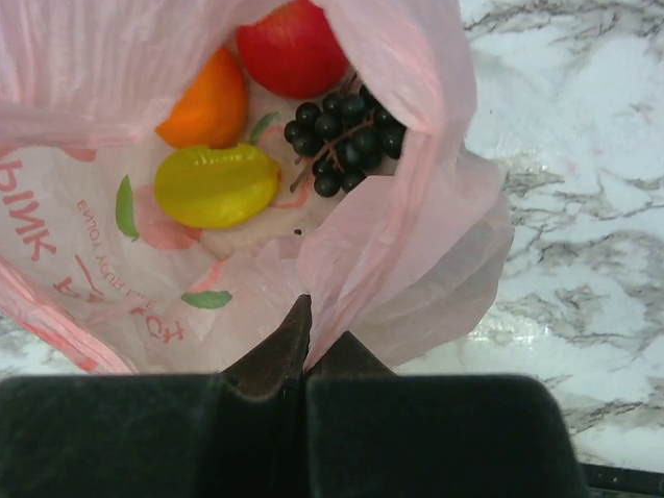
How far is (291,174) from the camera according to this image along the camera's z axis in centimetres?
31.9

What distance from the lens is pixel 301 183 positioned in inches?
12.49

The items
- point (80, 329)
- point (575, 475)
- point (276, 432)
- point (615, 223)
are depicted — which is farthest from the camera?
point (615, 223)

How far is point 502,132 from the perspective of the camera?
0.290 metres

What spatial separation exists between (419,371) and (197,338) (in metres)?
0.167

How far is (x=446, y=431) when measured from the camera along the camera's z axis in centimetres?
3.1

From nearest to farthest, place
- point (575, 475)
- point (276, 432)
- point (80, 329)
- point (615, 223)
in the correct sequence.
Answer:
point (575, 475), point (276, 432), point (80, 329), point (615, 223)

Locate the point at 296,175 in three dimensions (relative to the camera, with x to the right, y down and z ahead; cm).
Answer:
(-2.7, -5.7, 31.8)

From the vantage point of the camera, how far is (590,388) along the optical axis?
293mm

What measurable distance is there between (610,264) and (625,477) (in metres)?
0.158

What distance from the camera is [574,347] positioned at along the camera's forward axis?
29.3 centimetres

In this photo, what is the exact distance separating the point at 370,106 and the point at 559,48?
0.457ft

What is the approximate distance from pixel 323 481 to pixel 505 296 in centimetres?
29.9

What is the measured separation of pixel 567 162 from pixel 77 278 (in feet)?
1.069

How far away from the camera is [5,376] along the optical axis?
0.381 meters

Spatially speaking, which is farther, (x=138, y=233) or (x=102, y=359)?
(x=138, y=233)

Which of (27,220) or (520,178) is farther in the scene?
(520,178)

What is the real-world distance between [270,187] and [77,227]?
0.122 meters

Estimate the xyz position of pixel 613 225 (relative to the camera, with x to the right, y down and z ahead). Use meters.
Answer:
(0.197, -0.016, 0.282)

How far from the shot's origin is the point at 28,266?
8.34 inches

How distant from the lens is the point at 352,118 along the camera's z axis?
0.270 meters

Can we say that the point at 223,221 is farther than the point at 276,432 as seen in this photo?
Yes

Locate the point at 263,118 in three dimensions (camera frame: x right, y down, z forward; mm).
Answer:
(-53, -102, 319)
